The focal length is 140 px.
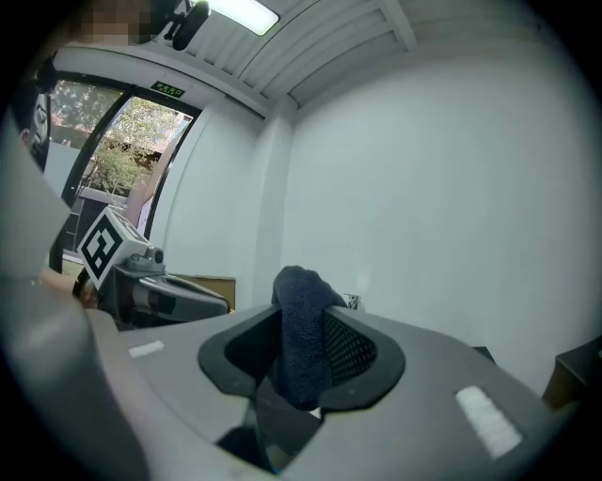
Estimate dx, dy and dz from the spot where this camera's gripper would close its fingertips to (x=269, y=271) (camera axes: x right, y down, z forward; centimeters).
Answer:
(-20.1, 14.9, 75.9)

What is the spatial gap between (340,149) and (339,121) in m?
0.304

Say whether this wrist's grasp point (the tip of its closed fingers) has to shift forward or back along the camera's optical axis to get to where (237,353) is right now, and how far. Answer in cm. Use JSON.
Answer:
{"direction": "back", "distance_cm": 5.1}

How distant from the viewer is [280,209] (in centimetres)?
99.4

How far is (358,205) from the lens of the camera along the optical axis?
643 millimetres

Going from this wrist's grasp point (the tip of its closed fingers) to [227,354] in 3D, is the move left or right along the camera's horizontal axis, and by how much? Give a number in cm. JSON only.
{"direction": "left", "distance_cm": 2.5}

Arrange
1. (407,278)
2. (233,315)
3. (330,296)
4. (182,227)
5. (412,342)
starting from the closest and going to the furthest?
(412,342), (233,315), (330,296), (407,278), (182,227)

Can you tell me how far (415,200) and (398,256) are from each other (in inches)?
9.16

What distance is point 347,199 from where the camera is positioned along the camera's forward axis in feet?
2.274

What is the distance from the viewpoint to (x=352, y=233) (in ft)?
2.112

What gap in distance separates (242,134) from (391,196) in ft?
4.697

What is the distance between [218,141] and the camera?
99.3cm

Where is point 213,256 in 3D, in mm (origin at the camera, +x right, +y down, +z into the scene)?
(-636, 128, 907)

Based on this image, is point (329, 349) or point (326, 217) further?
point (326, 217)

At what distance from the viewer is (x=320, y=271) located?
2.381 ft

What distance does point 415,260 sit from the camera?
43.4cm

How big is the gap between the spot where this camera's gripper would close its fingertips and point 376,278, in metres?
0.531

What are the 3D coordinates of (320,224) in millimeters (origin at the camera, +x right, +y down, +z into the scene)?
(98, -78, 783)

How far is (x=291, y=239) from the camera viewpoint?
0.923m

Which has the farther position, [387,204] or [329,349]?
[387,204]

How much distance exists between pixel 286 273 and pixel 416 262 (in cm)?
53.3

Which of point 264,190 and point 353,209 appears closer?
point 353,209

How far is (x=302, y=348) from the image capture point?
8.3cm

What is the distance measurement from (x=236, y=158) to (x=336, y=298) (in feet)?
4.604

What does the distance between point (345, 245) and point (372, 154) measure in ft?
1.630

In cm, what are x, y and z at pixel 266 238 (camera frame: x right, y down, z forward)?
(-22.8, -0.5, 88.4)

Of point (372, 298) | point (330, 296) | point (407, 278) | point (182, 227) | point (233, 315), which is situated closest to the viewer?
point (233, 315)
